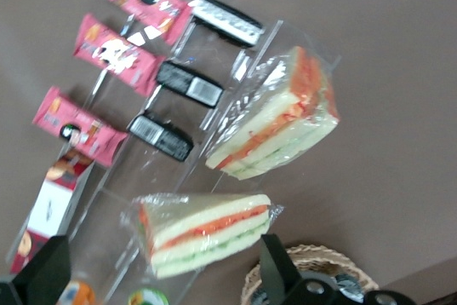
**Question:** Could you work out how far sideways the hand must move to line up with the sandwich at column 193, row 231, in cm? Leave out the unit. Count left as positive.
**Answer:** -1.4

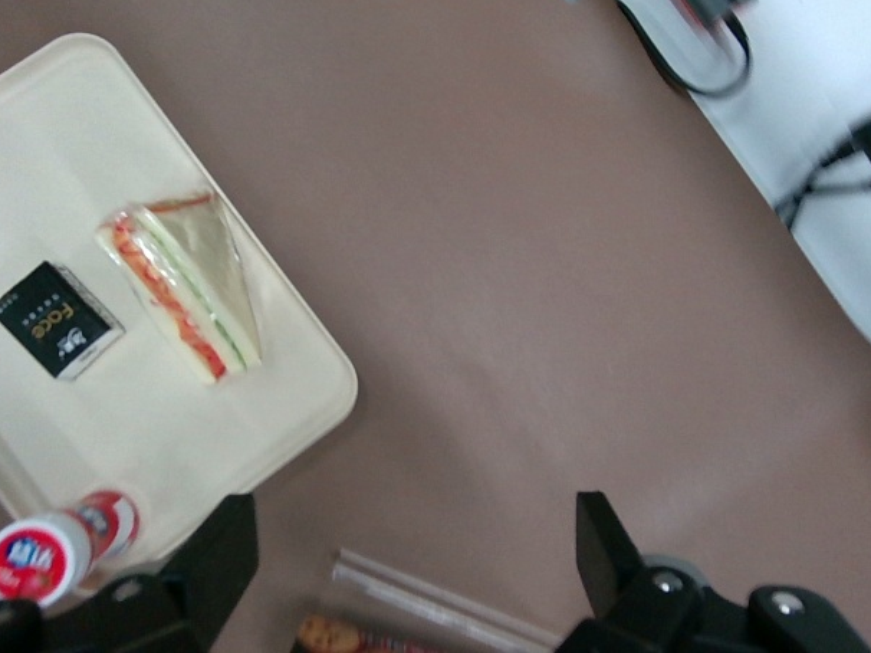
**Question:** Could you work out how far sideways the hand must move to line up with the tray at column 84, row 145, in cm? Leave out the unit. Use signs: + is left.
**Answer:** +29.0

